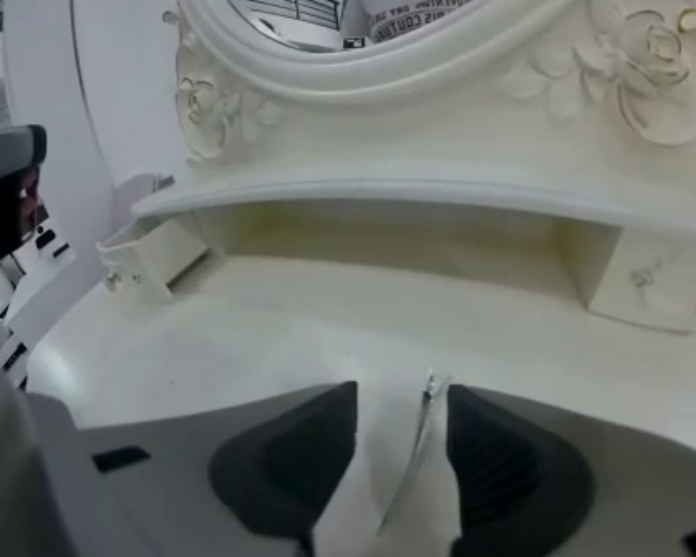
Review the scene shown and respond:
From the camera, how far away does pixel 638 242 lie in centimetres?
7.7

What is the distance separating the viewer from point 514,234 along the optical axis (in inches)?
8.03

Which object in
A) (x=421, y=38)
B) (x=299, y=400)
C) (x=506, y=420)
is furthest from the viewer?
(x=421, y=38)

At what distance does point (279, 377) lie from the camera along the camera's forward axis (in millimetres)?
163

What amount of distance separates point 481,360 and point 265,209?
0.327m

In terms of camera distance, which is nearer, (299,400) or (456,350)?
(299,400)

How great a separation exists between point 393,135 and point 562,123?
0.510ft

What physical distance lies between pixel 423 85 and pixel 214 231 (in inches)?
11.18

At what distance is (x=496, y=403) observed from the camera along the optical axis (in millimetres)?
73

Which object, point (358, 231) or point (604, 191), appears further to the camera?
point (358, 231)

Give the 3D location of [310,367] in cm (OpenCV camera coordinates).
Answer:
(-2.5, 5.8, 16.3)

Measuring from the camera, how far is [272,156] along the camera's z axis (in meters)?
0.309

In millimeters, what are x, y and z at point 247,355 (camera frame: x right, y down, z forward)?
(-75, 57, 184)

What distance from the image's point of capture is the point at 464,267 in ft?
0.637

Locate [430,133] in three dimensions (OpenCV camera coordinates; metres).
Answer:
(0.071, -0.134, 0.199)

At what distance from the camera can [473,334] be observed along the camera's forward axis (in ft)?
0.479

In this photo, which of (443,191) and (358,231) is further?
(358,231)

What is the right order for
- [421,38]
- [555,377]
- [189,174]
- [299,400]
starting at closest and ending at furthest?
[299,400] < [555,377] < [421,38] < [189,174]

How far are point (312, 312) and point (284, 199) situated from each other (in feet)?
0.292

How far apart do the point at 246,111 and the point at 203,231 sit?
0.159 m

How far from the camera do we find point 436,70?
0.509 feet

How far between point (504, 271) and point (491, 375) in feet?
0.318

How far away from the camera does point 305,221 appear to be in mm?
336
